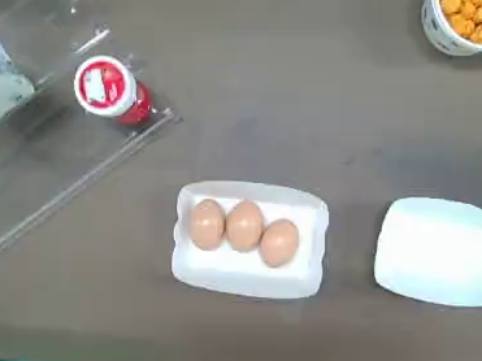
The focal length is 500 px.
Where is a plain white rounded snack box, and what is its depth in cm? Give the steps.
Location: (444, 252)
Edge pixels: (432, 303), (452, 200)
Span in the image = sqrt((452 - 432)^2 + (303 - 200)^2) = 105 px
Physical span ≈ 12.2 cm
Depth = focal length * physical span / span in the image = 500 * 12.2 / 105 = 58.1 cm
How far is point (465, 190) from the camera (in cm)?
59.3
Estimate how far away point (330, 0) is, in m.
0.574
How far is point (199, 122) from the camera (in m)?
0.588
